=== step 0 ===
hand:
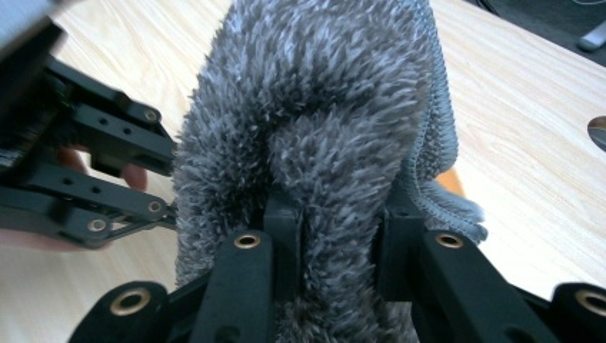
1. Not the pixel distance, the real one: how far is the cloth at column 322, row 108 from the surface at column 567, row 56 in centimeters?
38.7 centimetres
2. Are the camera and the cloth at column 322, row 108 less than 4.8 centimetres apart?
No
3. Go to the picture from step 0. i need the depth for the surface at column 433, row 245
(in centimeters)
6.8 centimetres
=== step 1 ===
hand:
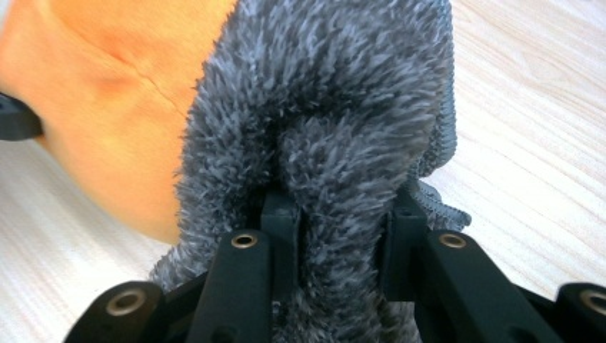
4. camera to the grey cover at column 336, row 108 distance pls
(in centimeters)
7.1 centimetres
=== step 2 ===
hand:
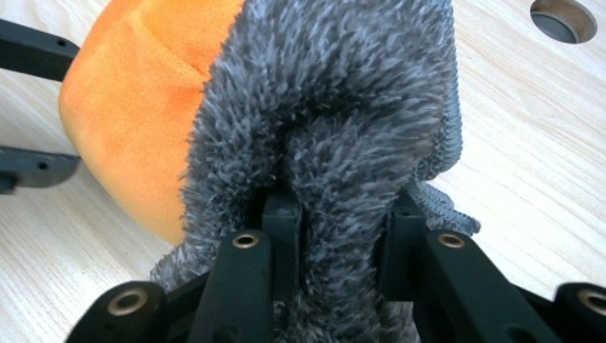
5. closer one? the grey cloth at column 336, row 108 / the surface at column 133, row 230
The grey cloth at column 336, row 108
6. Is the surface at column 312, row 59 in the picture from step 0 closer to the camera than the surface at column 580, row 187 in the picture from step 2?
Yes
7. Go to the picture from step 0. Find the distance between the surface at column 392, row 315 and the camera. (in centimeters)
8.7 centimetres
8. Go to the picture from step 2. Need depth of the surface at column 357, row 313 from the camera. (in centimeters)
8.1 centimetres
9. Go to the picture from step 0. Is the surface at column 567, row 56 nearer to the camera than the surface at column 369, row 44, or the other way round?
The surface at column 369, row 44
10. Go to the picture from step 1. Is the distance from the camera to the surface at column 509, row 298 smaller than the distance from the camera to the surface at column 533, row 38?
Yes
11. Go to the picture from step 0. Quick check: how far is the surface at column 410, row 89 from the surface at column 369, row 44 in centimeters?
1.3 centimetres
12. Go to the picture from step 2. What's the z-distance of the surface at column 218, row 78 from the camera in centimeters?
7.2 centimetres
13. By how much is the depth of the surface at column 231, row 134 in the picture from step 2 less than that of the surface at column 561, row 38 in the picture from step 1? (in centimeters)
12.7 centimetres
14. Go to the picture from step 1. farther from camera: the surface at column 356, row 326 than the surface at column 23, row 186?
No
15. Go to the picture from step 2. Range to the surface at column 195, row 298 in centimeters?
6.8 centimetres
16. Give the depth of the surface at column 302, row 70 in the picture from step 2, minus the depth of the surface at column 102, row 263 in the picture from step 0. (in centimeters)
-15.4 centimetres
